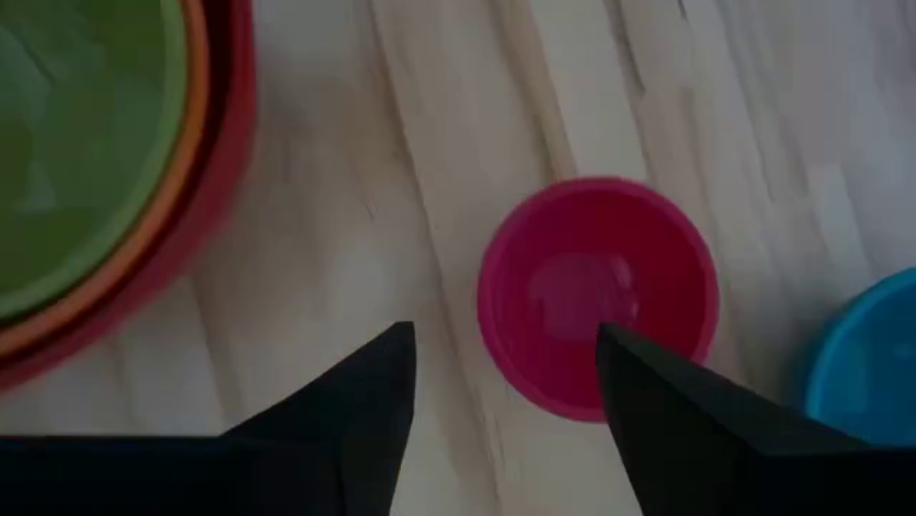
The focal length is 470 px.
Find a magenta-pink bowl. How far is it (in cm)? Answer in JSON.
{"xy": [598, 293], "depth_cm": 26.4}
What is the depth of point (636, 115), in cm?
27.9
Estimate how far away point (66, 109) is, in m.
0.232
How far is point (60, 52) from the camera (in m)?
0.234
